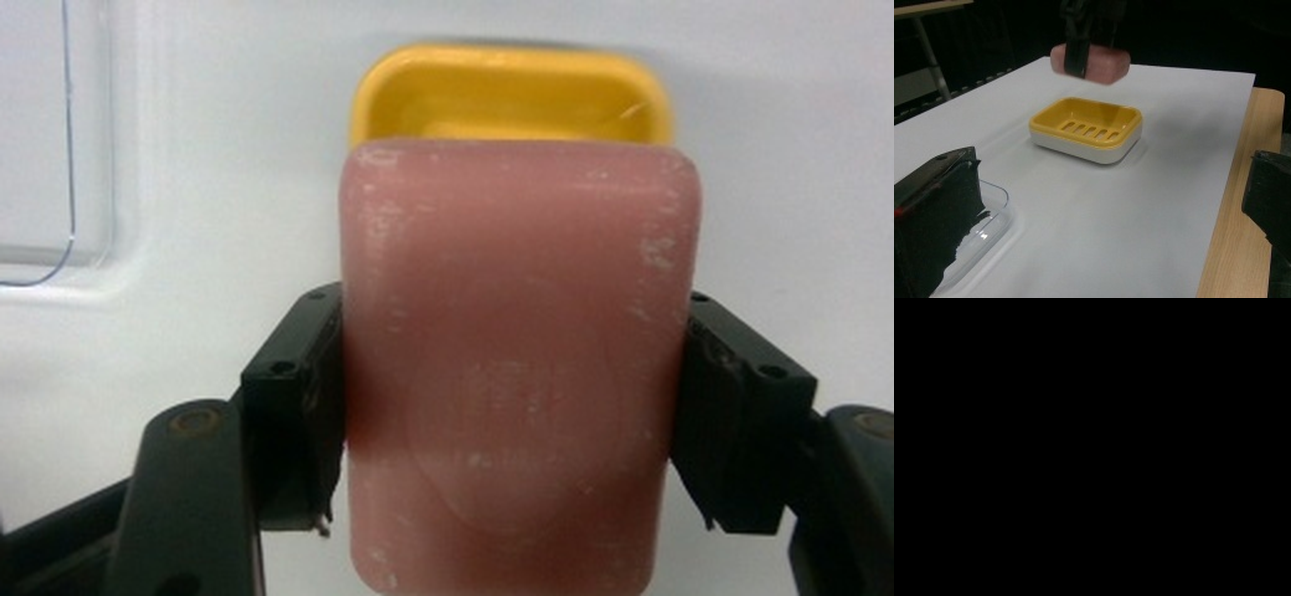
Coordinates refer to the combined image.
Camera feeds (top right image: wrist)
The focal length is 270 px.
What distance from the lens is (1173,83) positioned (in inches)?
19.89

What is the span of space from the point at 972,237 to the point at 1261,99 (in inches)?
17.83

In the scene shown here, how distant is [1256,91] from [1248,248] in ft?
1.120

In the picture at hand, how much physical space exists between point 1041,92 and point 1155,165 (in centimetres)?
29.7

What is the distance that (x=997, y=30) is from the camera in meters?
1.397

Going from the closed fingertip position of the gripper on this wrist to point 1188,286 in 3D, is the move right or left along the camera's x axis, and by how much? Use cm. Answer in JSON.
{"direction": "right", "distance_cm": 6.0}

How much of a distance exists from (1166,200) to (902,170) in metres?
0.318

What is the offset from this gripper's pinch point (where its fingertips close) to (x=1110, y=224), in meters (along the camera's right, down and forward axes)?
(0.008, 0.061, 0.128)

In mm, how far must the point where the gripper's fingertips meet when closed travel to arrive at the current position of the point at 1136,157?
211

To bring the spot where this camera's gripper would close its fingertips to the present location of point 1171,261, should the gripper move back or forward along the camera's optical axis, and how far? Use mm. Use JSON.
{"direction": "forward", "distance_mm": 94}

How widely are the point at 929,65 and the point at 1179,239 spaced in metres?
1.214

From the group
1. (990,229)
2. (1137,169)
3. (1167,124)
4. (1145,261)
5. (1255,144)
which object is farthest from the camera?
(1167,124)

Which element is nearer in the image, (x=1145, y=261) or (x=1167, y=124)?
(x=1145, y=261)

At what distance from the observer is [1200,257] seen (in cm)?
20.8

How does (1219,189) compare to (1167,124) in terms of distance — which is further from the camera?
(1167,124)

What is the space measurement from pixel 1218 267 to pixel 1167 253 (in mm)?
37

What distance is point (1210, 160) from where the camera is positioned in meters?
0.305

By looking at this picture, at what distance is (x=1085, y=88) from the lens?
0.511m

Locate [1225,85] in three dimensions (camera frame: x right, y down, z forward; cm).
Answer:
(23.8, -11.4, 48.4)

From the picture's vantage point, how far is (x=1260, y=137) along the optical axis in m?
0.344

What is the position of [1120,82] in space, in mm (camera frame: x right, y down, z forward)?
(54, -130, 528)

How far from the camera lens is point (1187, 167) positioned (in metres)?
0.300

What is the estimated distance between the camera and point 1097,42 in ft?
0.991

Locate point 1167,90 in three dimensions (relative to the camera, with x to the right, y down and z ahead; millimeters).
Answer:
(133, -105, 481)

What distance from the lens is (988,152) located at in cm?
35.2

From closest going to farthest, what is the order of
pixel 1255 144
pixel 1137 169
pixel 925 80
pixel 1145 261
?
pixel 1145 261
pixel 1137 169
pixel 1255 144
pixel 925 80

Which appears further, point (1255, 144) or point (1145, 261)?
point (1255, 144)
